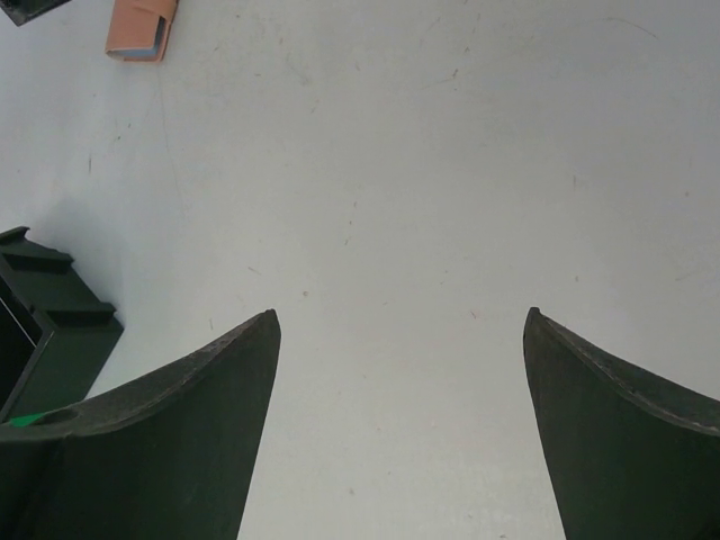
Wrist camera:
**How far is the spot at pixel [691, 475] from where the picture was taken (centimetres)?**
The depth is 6.0 centimetres.

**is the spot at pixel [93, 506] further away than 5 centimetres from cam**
yep

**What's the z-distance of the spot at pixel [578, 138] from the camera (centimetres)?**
I'd say 32.5 centimetres.

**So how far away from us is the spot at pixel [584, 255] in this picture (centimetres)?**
31.7 centimetres from the camera.

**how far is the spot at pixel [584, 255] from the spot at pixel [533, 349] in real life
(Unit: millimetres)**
It's about 212 millimetres.

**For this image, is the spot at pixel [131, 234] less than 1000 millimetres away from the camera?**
yep

